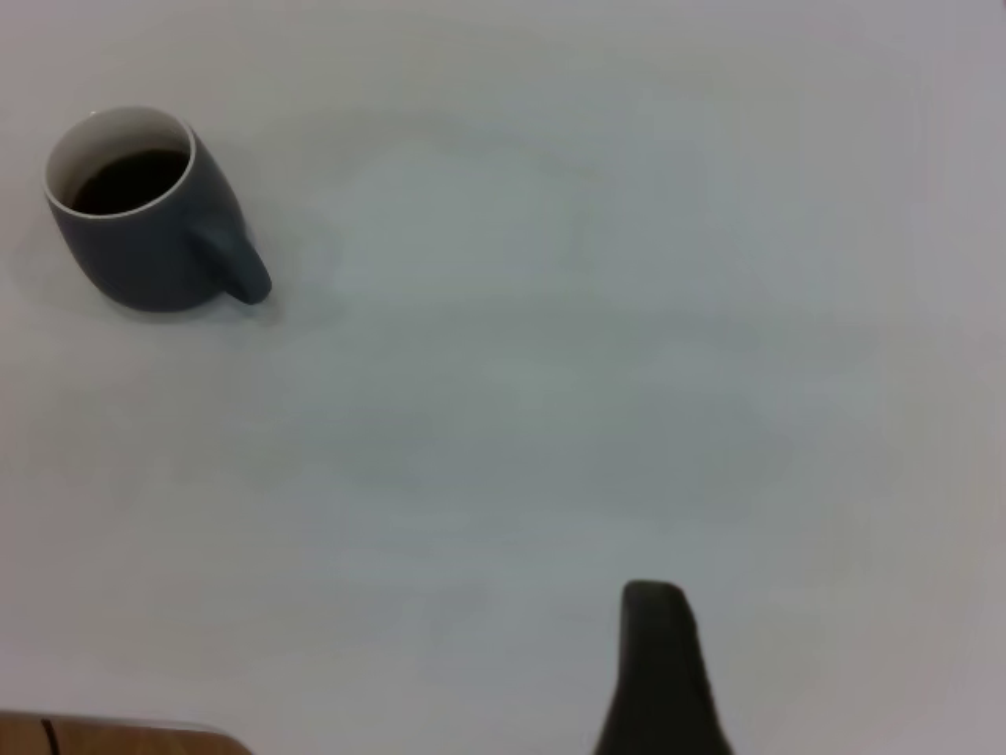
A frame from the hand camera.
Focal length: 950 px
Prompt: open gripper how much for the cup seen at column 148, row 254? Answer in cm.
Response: Around 9.0 centimeters

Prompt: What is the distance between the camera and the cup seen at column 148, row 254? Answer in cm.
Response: Around 50.5 centimeters

